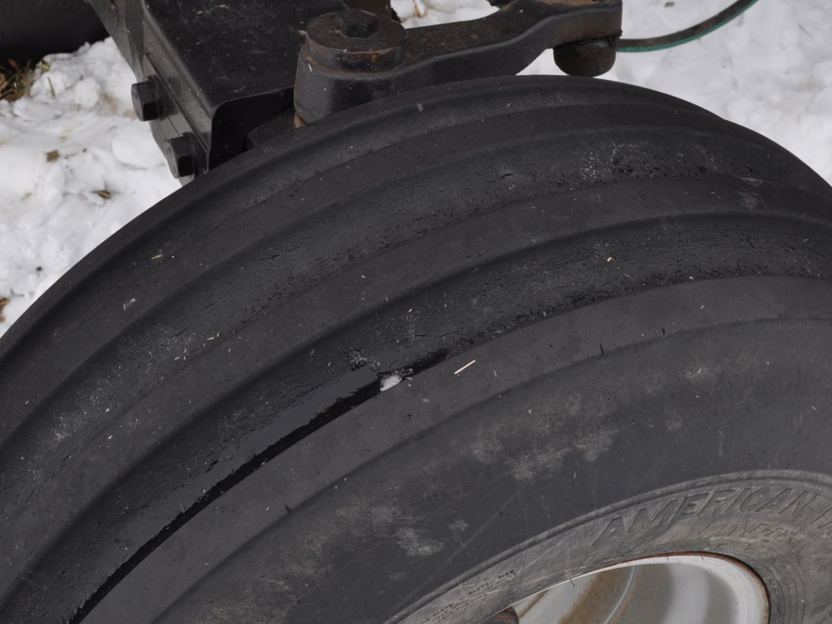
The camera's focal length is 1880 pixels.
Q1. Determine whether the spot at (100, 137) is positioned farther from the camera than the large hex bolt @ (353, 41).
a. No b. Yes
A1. b.

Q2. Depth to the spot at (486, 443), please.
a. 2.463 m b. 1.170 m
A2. b.

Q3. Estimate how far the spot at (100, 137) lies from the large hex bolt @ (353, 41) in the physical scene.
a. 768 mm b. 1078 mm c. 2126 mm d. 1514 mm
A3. b.

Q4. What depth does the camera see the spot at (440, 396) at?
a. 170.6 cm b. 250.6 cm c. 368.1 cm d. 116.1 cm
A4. d.

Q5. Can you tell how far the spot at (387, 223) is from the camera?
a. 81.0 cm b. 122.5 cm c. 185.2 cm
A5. b.

